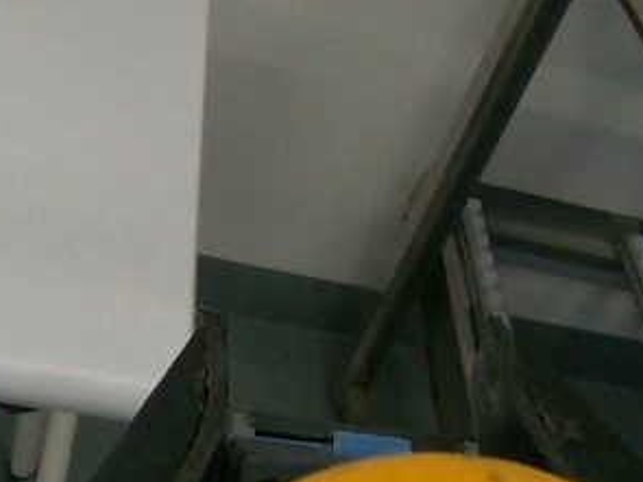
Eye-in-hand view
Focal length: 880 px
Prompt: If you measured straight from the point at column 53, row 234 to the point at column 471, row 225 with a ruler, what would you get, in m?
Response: 0.941 metres

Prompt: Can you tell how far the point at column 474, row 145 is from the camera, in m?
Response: 1.096 metres

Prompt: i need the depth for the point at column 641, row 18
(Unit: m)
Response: 0.807 metres

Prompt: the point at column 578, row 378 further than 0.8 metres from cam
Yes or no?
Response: yes

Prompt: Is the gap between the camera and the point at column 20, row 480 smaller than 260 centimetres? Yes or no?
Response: yes

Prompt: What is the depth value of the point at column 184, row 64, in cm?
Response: 61.4 centimetres

